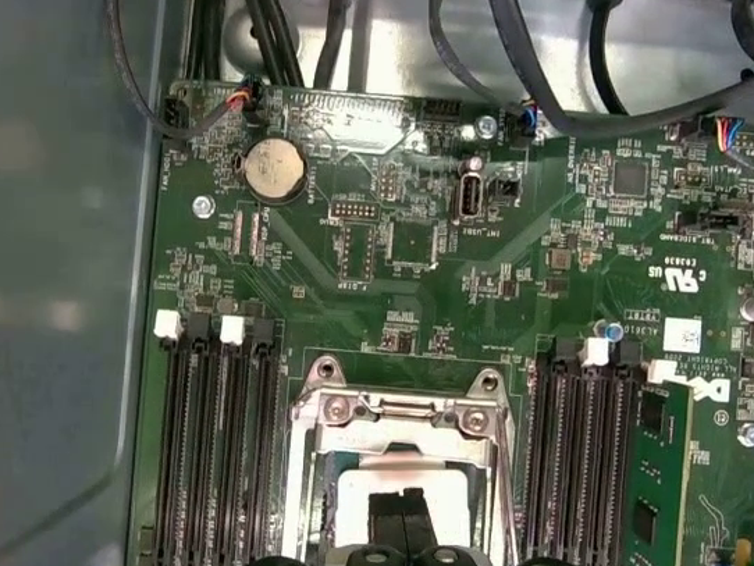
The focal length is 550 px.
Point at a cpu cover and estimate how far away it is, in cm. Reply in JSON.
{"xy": [398, 422], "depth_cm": 18.2}
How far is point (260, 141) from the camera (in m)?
0.18
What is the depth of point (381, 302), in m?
0.19
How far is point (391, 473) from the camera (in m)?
0.18
